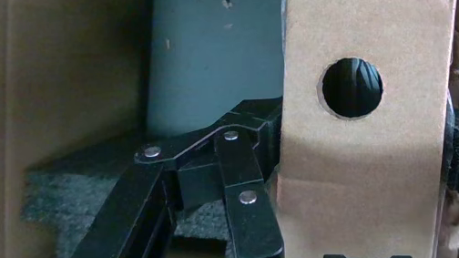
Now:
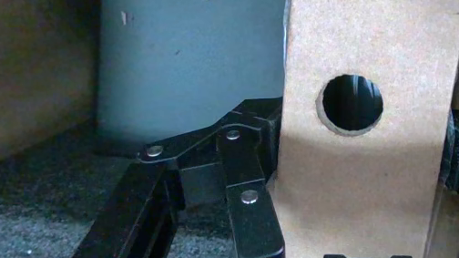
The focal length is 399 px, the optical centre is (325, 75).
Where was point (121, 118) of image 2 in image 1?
[164, 119]
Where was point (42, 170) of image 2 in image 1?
[110, 155]
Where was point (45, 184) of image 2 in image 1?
[115, 162]
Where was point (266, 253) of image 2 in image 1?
on the gripper
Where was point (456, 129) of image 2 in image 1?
on the gripper
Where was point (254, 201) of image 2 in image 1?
on the gripper
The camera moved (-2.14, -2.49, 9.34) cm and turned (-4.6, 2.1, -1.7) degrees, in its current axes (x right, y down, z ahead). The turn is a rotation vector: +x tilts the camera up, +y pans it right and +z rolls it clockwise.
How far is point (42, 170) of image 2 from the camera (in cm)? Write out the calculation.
In image 1: (110, 155)
Lens distortion: small
Without the rotation = (110, 155) rotated by (4.6, -2.1, 1.7) degrees = (92, 117)
Disparity in y = 117 - 170 = -53 px
Pixels from centre = 117 - 75 = 42 px
Depth = (focal length * move down - pixels from centre * move ahead) / disparity = (399 * (-2.49) - 42 * 9.34) / (-53) = (-993.51 - 392.28) / (-53) = -1385.79 / (-53) = 26.1 cm
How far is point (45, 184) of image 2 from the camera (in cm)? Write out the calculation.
In image 1: (115, 162)
Lens distortion: small
Without the rotation = (115, 162) rotated by (4.6, -2.1, 1.7) degrees = (97, 124)
Disparity in y = 124 - 184 = -60 px
Pixels from centre = 124 - 75 = 49 px
Depth = (focal length * move down - pixels from centre * move ahead) / disparity = (399 * (-2.49) - 49 * 9.34) / (-60) = (-993.51 - 457.66) / (-60) = -1451.17 / (-60) = 24.2 cm
